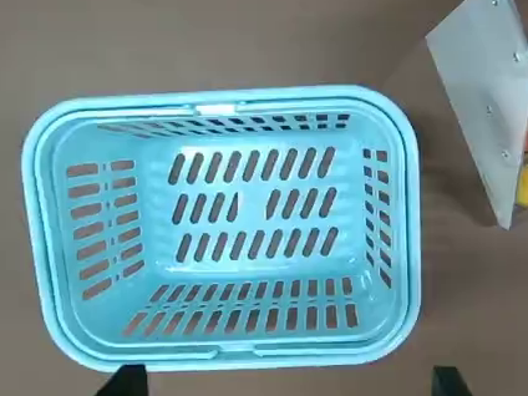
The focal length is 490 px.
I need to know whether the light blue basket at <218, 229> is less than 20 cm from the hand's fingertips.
No.

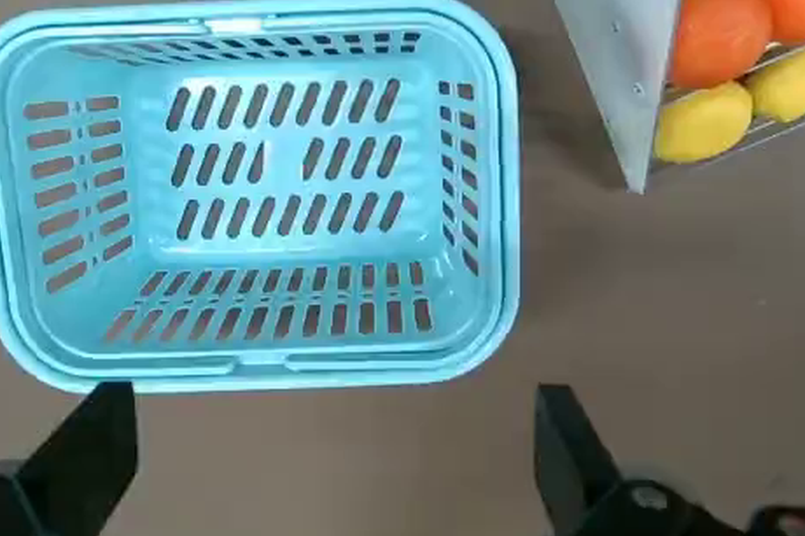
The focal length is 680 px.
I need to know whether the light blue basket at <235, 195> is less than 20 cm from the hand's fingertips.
No.

